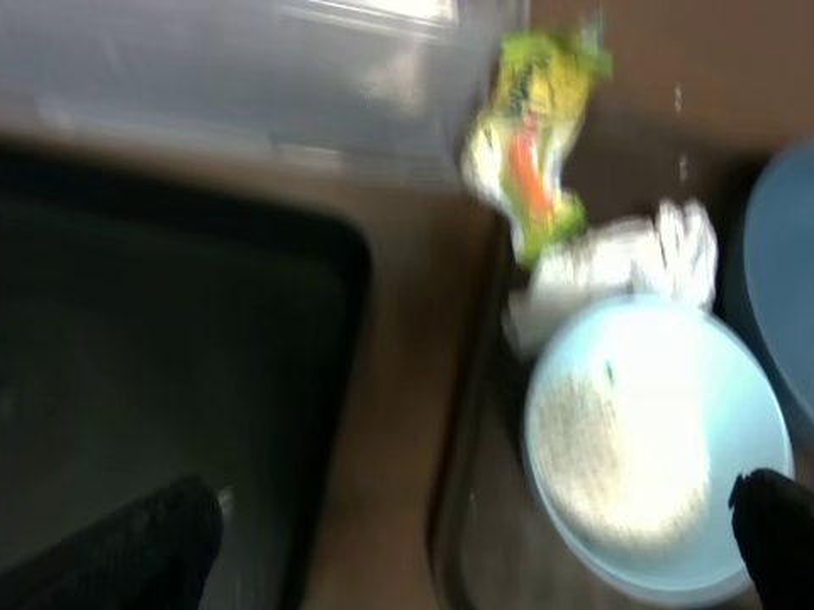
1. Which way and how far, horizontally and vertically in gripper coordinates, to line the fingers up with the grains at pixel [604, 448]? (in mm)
Right 60 millimeters, then down 95 millimeters.
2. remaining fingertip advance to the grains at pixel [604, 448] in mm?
125 millimeters.
